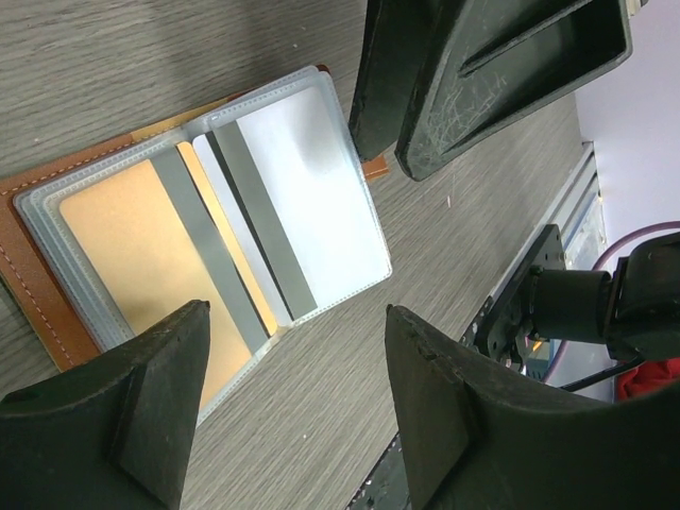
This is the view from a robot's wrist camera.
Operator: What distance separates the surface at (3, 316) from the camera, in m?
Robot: That's 0.128 metres.
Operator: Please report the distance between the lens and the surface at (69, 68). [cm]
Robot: Looks like 14.2 centimetres.
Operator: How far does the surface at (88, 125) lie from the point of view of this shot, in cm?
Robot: Somewhere near 14.7 centimetres.
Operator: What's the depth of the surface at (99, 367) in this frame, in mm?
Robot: Around 87 millimetres.
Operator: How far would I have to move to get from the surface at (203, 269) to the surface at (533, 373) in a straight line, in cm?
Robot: Best guess: 37.8 centimetres.
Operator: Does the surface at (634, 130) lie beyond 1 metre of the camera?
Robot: Nope.
